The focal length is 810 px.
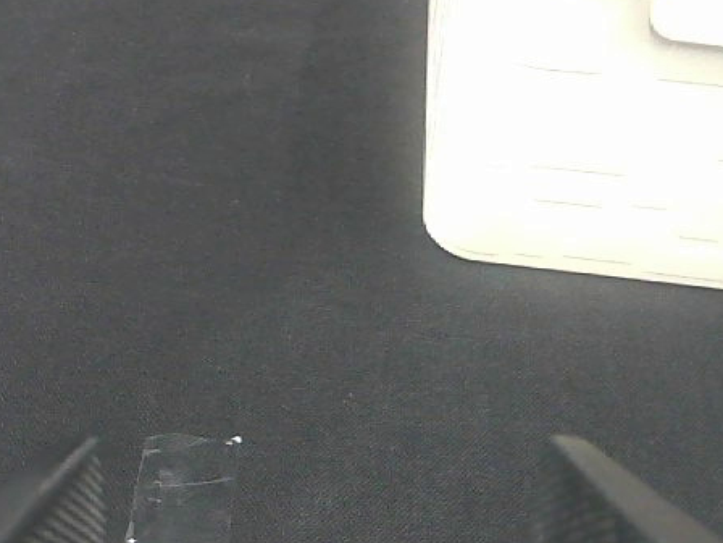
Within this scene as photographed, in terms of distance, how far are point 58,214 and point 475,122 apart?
0.788 feet

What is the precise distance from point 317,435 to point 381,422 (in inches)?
1.27

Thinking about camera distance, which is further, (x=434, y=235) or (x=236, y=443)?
(x=434, y=235)

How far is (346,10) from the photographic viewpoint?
612 mm

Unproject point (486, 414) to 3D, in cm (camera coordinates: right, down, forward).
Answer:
(6.1, 7.0, 39.9)

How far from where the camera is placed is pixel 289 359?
1.341 feet

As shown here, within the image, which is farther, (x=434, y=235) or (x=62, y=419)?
(x=434, y=235)

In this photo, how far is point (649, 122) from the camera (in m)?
0.368

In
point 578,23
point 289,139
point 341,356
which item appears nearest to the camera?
point 578,23

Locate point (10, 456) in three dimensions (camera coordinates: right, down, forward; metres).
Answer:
(-0.160, 0.084, 0.360)

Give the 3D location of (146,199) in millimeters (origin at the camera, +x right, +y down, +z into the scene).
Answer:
(-127, -42, 470)

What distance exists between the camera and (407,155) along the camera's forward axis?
20.28 inches

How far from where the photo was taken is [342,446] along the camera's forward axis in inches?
14.96

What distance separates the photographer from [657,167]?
38.9 cm

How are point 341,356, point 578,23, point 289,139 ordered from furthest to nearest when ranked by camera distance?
point 289,139 > point 341,356 > point 578,23

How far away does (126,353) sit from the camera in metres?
0.401

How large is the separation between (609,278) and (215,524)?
256mm

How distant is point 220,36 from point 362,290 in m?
0.246

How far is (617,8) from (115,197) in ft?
0.947

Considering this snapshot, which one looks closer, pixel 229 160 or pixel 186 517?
pixel 186 517

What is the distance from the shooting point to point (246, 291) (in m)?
0.434

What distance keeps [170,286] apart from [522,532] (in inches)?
8.50

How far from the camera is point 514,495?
0.373m
